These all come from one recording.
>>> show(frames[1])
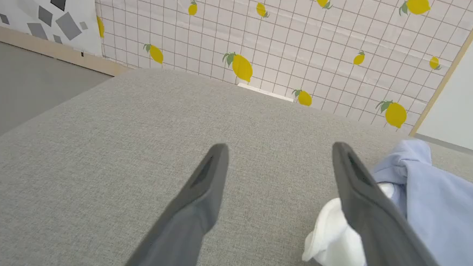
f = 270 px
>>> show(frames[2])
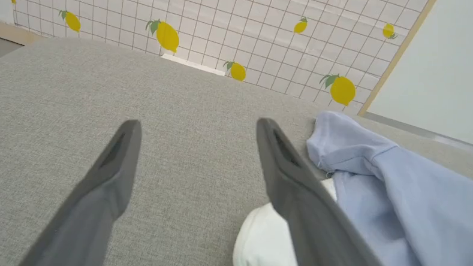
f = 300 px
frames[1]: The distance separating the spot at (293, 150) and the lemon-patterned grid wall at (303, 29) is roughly 64.1 centimetres.
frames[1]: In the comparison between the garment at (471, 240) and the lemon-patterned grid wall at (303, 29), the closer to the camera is the garment.
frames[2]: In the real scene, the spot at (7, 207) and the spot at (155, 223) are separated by 10.9 centimetres, point to point.
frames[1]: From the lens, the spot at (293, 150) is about 33.8 centimetres away.
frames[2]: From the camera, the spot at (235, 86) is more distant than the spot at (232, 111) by 6.2 centimetres.
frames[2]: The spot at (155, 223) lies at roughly 22.0 centimetres from the camera.
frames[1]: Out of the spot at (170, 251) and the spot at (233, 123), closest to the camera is the spot at (170, 251).
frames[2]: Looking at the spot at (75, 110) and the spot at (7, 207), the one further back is the spot at (75, 110).
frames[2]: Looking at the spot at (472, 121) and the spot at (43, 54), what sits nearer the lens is the spot at (43, 54).
